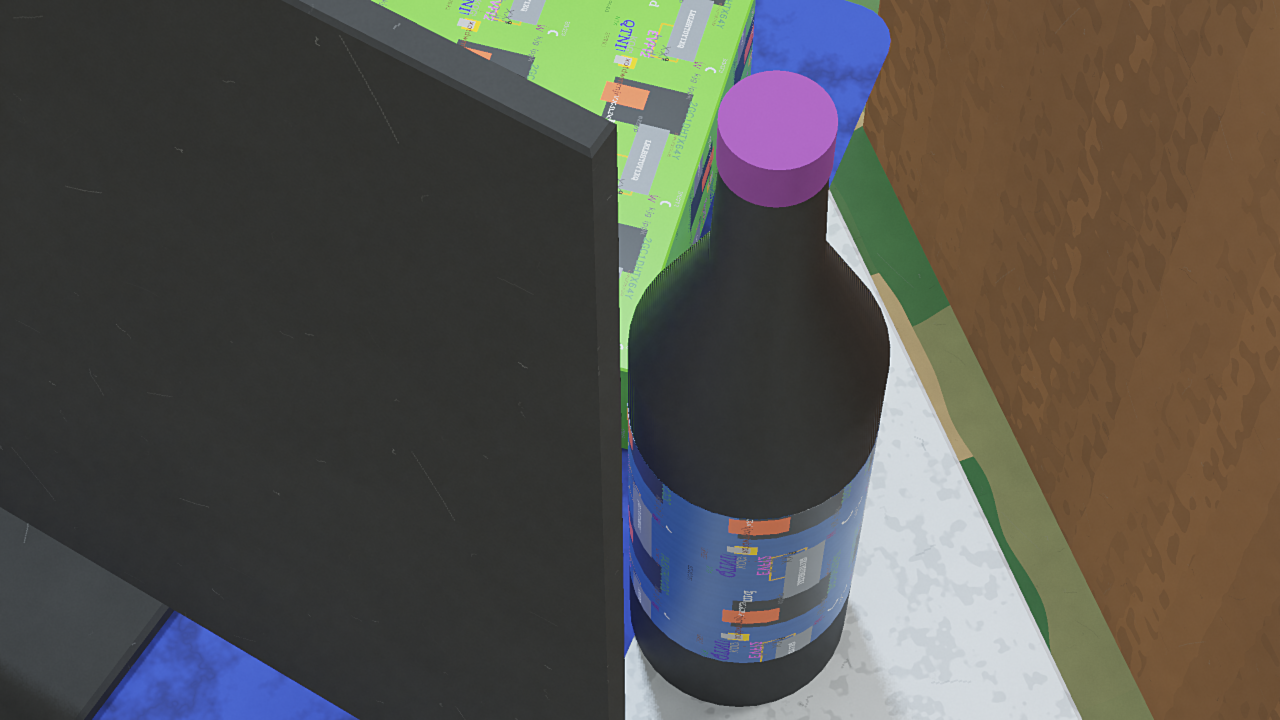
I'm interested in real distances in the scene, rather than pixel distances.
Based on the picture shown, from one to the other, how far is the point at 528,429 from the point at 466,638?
5.68 inches

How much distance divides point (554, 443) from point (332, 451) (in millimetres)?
95

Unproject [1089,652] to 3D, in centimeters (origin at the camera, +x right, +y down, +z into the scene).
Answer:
(27.2, 17.7, 153.7)

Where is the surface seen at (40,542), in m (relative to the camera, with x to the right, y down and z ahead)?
(-0.212, 0.064, 0.896)

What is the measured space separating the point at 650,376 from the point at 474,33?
10.42 inches

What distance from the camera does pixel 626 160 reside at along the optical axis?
3.000ft

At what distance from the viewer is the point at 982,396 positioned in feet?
5.32

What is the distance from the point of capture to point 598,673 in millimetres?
620

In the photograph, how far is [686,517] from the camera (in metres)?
0.76

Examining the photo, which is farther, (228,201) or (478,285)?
(228,201)

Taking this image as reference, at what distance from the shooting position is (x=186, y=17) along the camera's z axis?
461 millimetres

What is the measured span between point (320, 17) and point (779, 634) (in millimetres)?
429

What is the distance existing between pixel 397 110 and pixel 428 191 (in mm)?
23

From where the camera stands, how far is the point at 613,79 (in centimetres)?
93.2

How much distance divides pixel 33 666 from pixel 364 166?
45.6 cm

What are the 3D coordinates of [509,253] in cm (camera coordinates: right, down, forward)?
(-2.4, -2.0, 46.5)

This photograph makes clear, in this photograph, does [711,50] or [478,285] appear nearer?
[478,285]

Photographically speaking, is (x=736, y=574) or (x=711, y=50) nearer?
(x=736, y=574)

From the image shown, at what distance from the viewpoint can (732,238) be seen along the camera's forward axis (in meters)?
0.66

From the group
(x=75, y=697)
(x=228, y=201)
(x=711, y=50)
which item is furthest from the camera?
(x=711, y=50)

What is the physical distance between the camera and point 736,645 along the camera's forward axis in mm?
829

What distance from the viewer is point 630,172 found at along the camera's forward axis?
91.2 centimetres

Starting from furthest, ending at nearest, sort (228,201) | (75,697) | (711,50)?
(711,50) → (75,697) → (228,201)
